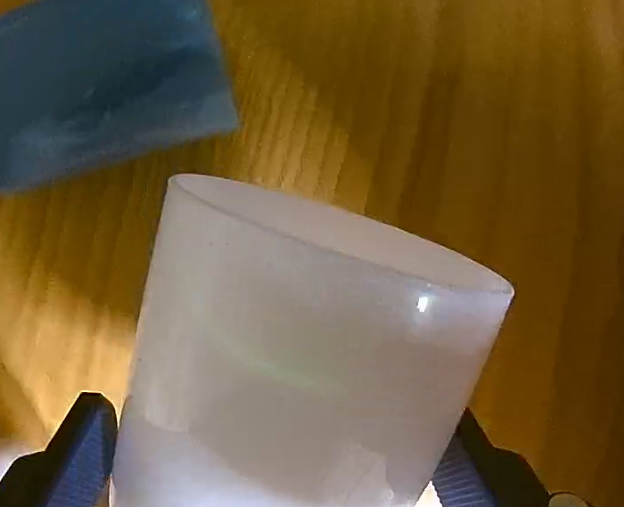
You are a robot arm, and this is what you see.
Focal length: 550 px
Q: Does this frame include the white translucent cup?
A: yes
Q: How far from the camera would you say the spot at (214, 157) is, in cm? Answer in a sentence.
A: The range from the camera to the spot at (214, 157) is 21.9cm.
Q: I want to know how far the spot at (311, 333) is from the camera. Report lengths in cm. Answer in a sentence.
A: The camera is separated from the spot at (311, 333) by 7.9cm.
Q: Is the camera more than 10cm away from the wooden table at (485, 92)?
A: yes
